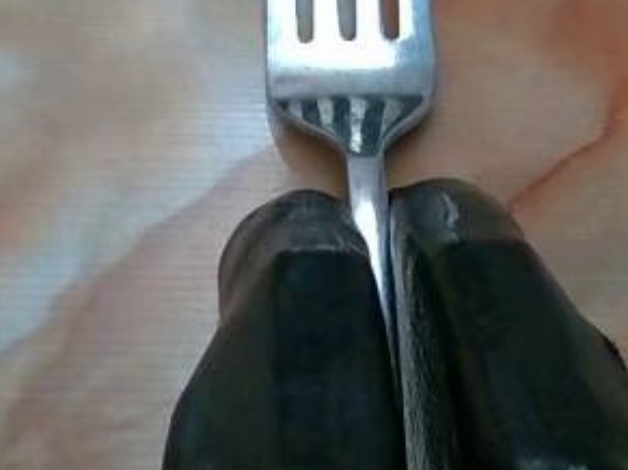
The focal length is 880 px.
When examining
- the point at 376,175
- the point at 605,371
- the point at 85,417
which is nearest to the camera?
the point at 605,371

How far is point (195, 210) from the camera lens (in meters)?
0.113

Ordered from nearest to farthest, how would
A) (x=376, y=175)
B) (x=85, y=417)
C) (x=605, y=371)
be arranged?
(x=605, y=371) → (x=85, y=417) → (x=376, y=175)

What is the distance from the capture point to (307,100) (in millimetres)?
123

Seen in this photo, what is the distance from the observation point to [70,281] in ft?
0.347

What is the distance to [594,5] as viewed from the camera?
0.464ft

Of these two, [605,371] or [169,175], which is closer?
[605,371]

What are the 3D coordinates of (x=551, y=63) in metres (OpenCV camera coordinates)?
(0.035, -0.026, 0.133)

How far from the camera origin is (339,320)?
0.258 feet

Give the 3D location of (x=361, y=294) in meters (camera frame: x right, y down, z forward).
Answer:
(0.004, 0.006, 0.084)

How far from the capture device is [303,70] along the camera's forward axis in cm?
12.5

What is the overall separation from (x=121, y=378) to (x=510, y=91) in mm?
69

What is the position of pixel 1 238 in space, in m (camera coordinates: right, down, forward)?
(-0.040, 0.000, 0.108)

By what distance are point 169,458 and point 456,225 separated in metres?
0.039

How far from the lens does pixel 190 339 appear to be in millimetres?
103

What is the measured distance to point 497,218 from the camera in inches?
3.86

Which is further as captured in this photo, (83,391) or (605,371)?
(83,391)

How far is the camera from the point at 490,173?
120 mm

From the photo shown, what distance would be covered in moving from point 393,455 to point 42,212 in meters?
0.064

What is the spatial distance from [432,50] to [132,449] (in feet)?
0.231

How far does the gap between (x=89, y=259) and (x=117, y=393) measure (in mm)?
18

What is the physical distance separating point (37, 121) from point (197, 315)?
0.125ft

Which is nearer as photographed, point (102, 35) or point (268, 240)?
point (268, 240)
